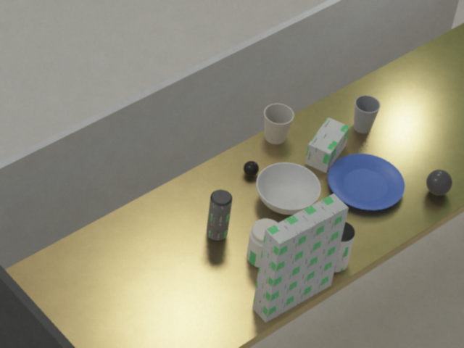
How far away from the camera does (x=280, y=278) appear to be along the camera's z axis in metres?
3.207

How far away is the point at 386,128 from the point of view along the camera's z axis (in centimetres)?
379.3

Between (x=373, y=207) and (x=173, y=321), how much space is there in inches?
24.57

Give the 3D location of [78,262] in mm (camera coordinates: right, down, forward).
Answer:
(-365, 212, 3373)

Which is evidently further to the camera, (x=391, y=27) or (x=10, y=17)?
(x=10, y=17)

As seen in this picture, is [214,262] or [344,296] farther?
[344,296]

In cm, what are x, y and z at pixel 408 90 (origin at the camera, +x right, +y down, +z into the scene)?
(48.7, -23.1, 390.8)

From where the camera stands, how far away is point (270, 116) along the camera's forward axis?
3713 mm

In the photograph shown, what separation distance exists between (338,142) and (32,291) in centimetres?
88.4

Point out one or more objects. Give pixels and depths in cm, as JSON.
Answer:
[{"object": "plate", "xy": [366, 181], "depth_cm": 364.4}]

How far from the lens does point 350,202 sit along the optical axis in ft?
11.718

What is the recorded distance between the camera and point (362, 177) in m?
3.653

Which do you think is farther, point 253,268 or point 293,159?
point 293,159

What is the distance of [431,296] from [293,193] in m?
0.893

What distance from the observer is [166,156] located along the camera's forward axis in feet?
12.745

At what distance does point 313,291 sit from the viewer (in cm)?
335.5

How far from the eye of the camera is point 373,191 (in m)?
3.623

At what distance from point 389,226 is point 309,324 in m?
0.720
